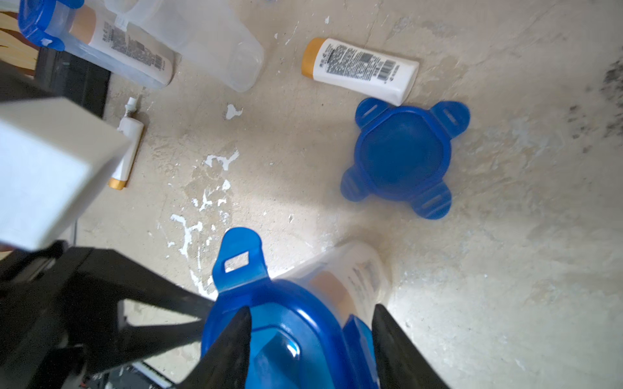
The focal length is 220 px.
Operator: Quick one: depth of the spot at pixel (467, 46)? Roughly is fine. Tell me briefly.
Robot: The camera sees the spot at pixel (467, 46) at a depth of 20 cm.
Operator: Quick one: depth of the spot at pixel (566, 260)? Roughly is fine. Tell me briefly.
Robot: The camera sees the spot at pixel (566, 260) at a depth of 17 cm.
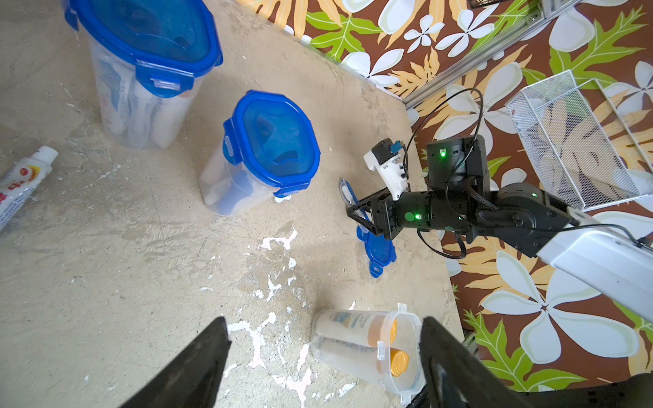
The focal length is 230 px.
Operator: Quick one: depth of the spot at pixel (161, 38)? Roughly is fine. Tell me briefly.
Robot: The camera sees the spot at pixel (161, 38) at a depth of 15 cm.
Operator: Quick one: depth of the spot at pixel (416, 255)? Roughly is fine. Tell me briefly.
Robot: The camera sees the spot at pixel (416, 255) at a depth of 58 cm.
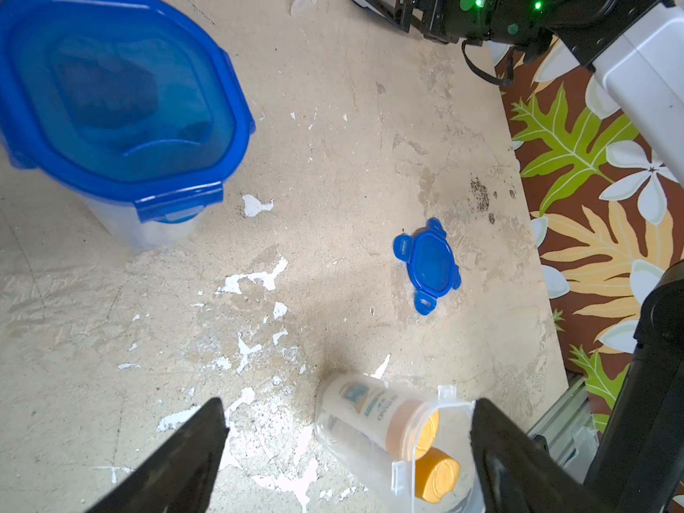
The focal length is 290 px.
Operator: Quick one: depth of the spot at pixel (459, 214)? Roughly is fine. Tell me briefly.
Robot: The camera sees the spot at pixel (459, 214) at a depth of 45 cm.
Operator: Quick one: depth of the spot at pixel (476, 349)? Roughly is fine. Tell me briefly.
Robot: The camera sees the spot at pixel (476, 349) at a depth of 42 cm.
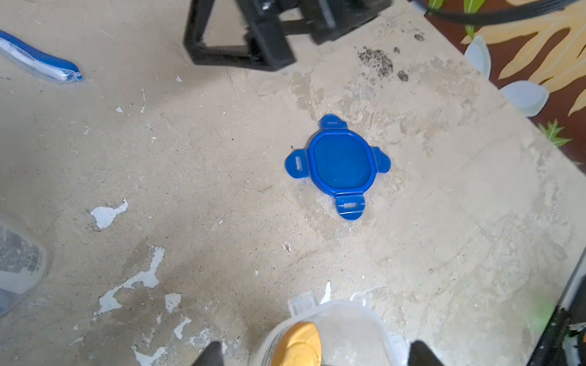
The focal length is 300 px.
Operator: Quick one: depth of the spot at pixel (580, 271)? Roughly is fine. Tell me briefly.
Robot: The camera sees the spot at pixel (580, 271) at a depth of 36 cm.
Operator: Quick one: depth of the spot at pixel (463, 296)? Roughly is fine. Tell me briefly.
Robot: The camera sees the spot at pixel (463, 296) at a depth of 32 cm.
